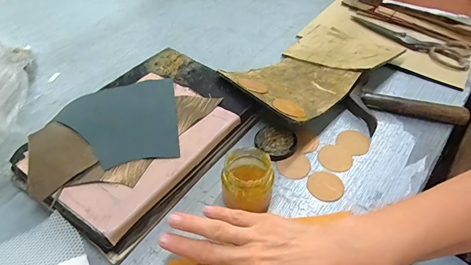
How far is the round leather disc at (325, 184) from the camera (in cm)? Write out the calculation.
Edge pixels: (306, 186), (344, 186)
Real size: about 4.8 cm
Apparent size = 344 - 306 = 38 px
Focal length: about 350 px
Distance = focal length * real size / apparent size = 350 * 4.8 / 38 = 44.2 cm
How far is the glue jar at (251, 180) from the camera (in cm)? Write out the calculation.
Edge pixels: (247, 147), (247, 211)
Real size: about 7.6 cm
Apparent size = 211 - 147 = 64 px
Distance = focal length * real size / apparent size = 350 * 7.6 / 64 = 41.6 cm
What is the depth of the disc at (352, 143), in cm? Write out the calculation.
Edge pixels: (335, 143), (370, 143)
Real size: about 5.0 cm
Apparent size = 370 - 335 = 35 px
Distance = focal length * real size / apparent size = 350 * 5.0 / 35 = 50.0 cm
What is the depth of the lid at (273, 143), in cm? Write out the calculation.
Edge pixels: (253, 142), (297, 142)
Real size: about 6.1 cm
Apparent size = 297 - 253 = 44 px
Distance = focal length * real size / apparent size = 350 * 6.1 / 44 = 48.5 cm
